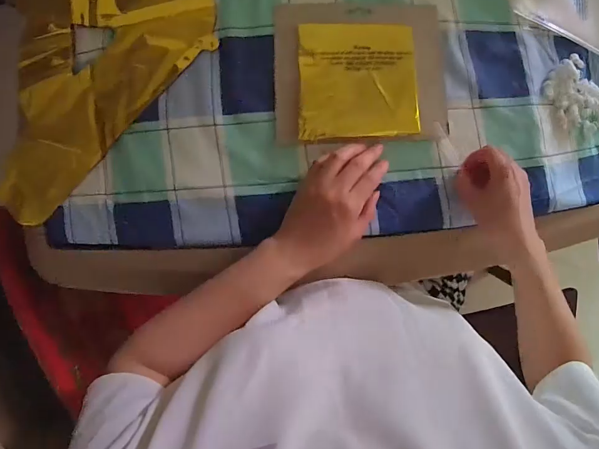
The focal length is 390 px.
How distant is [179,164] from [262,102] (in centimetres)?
11.2

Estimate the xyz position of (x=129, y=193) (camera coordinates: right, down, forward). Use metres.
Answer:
(-0.193, -0.029, 0.405)

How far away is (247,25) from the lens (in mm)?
383

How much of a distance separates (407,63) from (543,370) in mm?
386

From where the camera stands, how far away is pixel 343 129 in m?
0.396

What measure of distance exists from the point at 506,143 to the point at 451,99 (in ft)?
0.288

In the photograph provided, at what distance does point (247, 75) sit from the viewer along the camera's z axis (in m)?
0.393

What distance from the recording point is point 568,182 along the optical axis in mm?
407

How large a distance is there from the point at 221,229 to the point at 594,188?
48.8cm

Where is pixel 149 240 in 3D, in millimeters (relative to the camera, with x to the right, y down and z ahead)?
(-167, 22, 406)

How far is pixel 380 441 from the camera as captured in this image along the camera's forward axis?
204mm

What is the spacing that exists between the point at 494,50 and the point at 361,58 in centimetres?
17.8

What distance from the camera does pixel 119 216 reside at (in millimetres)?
409

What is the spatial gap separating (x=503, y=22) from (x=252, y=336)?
45.4 cm

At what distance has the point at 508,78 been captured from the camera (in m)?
0.397

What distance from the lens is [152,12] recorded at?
37.7 cm

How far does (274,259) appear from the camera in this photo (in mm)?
370

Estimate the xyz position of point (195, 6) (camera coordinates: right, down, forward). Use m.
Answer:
(-0.127, -0.242, 0.378)
